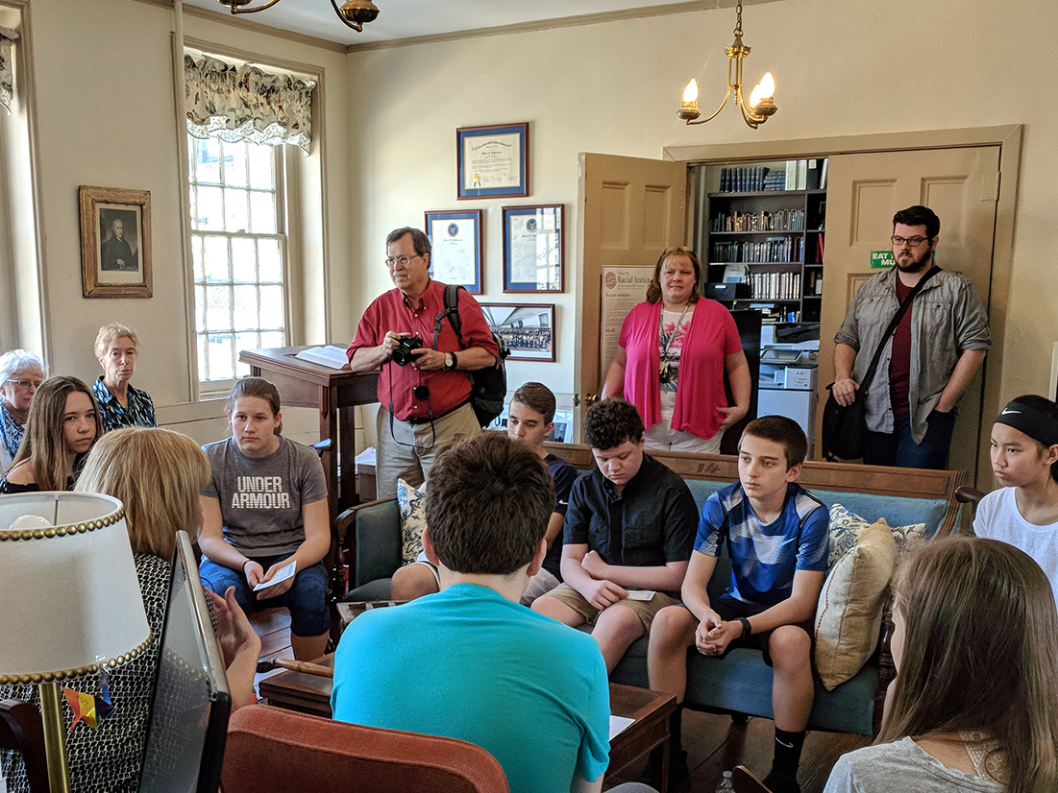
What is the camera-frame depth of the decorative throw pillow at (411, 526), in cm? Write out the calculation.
Edge pixels: (403, 480), (404, 565)
True span across the view ≈ 31.9 cm
Span in pixels = √((404 − 403)² + (565 − 480)²) = 85 px
Focal length ≈ 1050 px
Depth = focal length × true span / span in pixels = 1050 × 31.9 / 85 = 394.1 cm
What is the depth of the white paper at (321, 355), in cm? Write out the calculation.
Edge pixels: (299, 351), (347, 363)
True span across the view ≈ 23.2 cm
Span in pixels = √((347 − 299)² + (363 − 351)²) = 49 px
Depth = focal length × true span / span in pixels = 1050 × 23.2 / 49 = 497.1 cm
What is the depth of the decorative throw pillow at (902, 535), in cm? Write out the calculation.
Edge pixels: (829, 537), (926, 537)
True span across the view ≈ 29.3 cm
Span in pixels = 926 − 829 = 97 px
Depth = focal length × true span / span in pixels = 1050 × 29.3 / 97 = 317.2 cm
